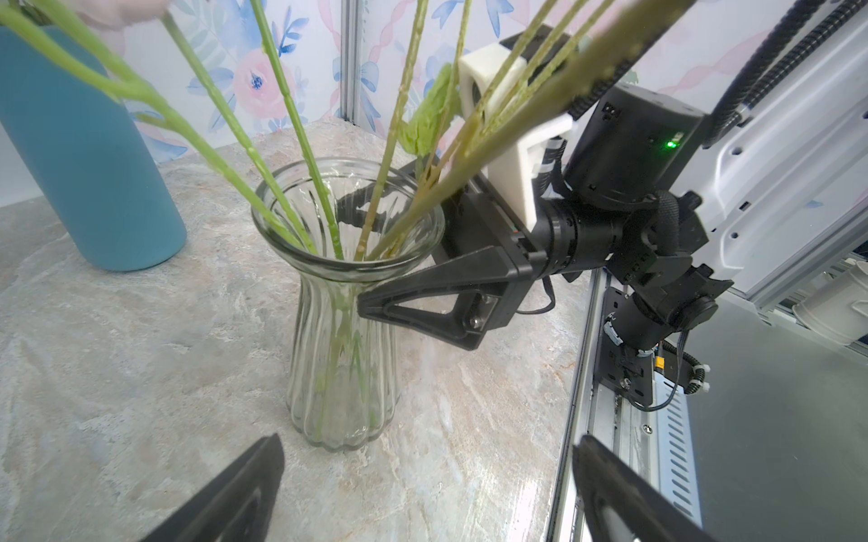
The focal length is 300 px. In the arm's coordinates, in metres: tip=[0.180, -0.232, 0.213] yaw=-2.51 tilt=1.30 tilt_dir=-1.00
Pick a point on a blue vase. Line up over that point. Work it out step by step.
Blue vase: pixel (73, 134)
Going straight down, the gripper lands: below the image
Offset right in the image ≈ -0.298 m
Offset up in the image ≈ 0.243 m
Image right, in the arm's axes = (cos(yaw), sin(yaw)) = (cos(-2.51), sin(-2.51)) = (-0.807, -0.590)
Image up, in the arm's axes = (-sin(yaw), cos(yaw)) = (0.590, -0.807)
Move = offset right * image right + offset up * image up = -0.298 * (-0.807, -0.590) + 0.243 * (0.590, -0.807) = (0.384, -0.020) m
Goal = tip + move = (0.180, -0.232) + (0.384, -0.020) = (0.564, -0.252) m
Length of the move = sqrt(0.384^2 + (-0.020)^2) = 0.385 m
Lined up to begin with (within 0.02 m)? 0.385 >= 0.02, so no
